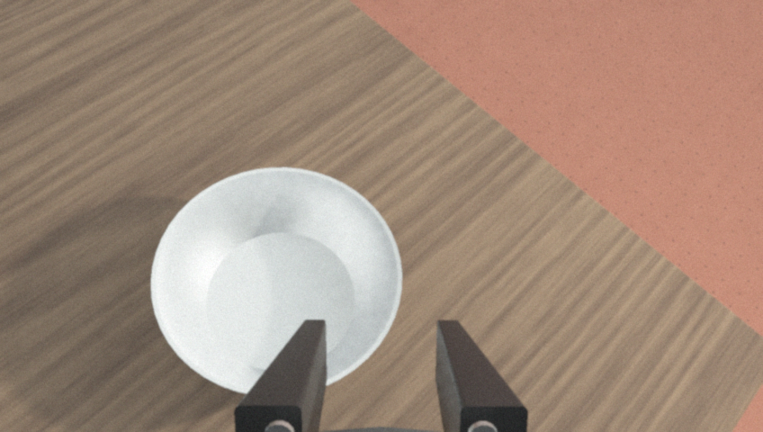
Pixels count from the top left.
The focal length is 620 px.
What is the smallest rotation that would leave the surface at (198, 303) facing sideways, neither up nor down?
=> around 39 deg
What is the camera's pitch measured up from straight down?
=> around 30 deg
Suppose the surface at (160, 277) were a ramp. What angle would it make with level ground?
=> around 76 deg
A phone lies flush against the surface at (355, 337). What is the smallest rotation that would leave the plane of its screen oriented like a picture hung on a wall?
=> around 36 deg
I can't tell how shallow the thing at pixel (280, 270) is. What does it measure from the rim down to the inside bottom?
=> around 3.0 cm
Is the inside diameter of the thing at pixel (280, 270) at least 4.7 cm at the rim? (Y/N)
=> Y
